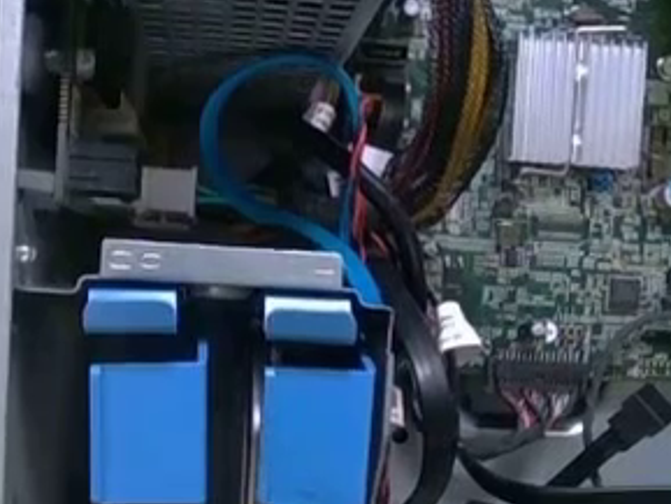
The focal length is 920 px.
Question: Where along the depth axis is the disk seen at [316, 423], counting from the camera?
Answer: 167 mm

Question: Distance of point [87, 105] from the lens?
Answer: 190 mm

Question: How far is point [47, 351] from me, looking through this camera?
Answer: 176 mm

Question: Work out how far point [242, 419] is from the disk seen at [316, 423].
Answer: 16 mm

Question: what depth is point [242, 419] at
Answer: 174 mm

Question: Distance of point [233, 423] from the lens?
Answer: 174 mm

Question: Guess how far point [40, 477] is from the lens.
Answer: 197 mm

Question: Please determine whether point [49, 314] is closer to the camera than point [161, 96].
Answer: Yes

